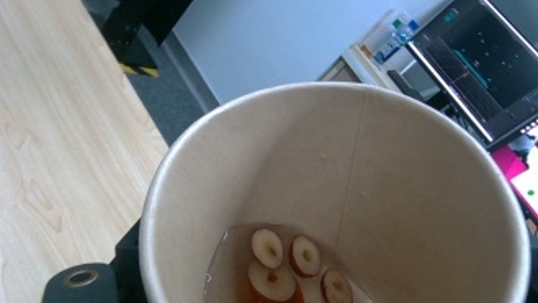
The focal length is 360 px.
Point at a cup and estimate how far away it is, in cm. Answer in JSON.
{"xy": [394, 174], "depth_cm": 10.5}
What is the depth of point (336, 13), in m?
1.386
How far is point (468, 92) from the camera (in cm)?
155.4
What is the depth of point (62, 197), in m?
0.358
